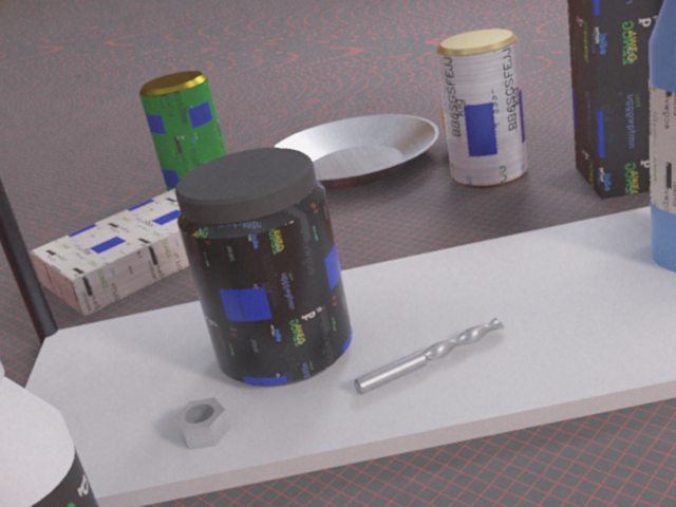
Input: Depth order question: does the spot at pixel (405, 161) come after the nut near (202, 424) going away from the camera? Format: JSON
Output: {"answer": true}
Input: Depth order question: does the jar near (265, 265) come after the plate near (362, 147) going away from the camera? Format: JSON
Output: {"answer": false}
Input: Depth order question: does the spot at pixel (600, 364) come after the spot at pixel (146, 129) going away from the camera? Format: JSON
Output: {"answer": false}
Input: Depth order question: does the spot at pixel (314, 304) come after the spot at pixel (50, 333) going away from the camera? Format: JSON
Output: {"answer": false}
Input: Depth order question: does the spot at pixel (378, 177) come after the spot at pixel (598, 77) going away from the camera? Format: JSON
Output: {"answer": true}
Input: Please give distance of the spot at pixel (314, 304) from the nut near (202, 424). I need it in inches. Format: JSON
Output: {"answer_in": 3.5}
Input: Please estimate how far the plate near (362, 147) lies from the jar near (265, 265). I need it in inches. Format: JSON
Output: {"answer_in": 17.0}
